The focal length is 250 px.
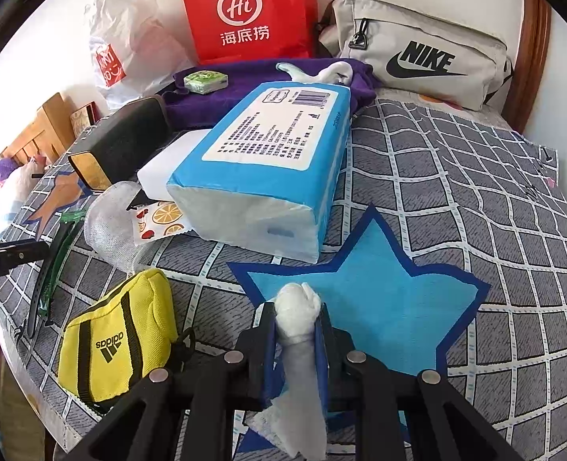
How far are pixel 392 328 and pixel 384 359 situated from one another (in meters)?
0.02

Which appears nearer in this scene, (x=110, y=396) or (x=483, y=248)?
(x=110, y=396)

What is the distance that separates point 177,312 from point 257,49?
444 mm

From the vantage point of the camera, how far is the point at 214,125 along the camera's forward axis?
270mm

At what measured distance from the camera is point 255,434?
8.9 cm

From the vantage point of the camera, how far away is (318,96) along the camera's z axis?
0.17 metres

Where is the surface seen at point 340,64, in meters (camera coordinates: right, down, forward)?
(0.075, -0.229, 0.273)

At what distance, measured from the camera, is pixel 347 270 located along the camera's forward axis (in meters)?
0.14

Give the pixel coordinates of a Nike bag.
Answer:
[420,53]

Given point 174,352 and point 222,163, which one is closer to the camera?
point 174,352

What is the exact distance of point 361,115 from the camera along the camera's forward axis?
26.8 centimetres

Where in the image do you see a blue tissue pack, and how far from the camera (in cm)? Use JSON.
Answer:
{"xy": [265, 168], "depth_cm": 12.3}

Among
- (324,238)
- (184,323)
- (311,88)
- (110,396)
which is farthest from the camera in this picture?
(311,88)

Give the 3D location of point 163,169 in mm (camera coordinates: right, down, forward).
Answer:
(-94, -48, 171)

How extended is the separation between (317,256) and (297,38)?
1.315ft

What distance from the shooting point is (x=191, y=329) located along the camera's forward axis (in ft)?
0.42

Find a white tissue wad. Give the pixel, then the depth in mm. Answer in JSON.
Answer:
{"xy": [296, 311], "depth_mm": 104}

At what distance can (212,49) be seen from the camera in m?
0.37

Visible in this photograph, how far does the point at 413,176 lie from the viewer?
0.614 feet

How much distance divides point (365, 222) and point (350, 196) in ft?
0.09

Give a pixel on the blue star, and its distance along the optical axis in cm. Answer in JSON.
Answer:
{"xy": [373, 311], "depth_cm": 12.2}
